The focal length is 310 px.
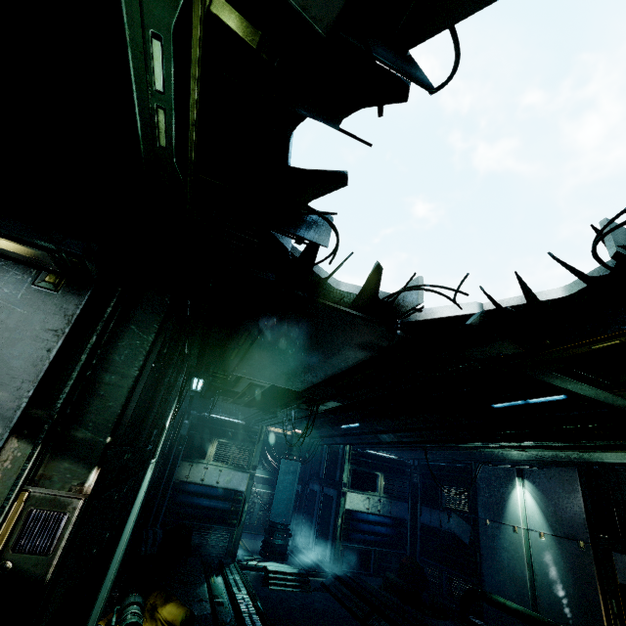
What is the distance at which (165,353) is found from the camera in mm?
2447

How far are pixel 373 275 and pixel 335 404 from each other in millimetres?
4373

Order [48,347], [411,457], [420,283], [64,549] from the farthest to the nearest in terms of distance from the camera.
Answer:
[411,457] → [420,283] → [48,347] → [64,549]

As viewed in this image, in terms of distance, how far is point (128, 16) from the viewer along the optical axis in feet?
3.75

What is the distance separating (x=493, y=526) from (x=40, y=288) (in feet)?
42.6

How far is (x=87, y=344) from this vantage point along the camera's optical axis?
1.94 m

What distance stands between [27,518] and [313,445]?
16093 millimetres

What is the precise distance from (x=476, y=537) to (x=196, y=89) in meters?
13.7

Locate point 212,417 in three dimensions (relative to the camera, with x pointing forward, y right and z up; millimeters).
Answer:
(11875, -3804, -3952)

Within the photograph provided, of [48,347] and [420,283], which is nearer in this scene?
[48,347]

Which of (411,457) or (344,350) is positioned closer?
(344,350)

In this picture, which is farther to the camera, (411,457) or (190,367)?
(411,457)

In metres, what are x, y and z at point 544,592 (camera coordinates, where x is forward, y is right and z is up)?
(8.22, 6.07, -7.33)

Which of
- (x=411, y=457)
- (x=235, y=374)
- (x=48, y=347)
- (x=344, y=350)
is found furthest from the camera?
(x=411, y=457)

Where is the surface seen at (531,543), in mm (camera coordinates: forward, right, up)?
(8852, 6182, -6514)

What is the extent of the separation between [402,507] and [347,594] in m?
4.31

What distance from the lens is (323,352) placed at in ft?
13.2

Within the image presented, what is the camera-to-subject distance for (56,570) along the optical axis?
1.54 metres

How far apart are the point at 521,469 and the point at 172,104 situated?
1241cm

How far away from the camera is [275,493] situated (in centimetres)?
1359

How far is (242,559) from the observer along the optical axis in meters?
11.1

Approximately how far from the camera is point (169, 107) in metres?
1.42

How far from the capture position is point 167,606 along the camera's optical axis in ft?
19.3
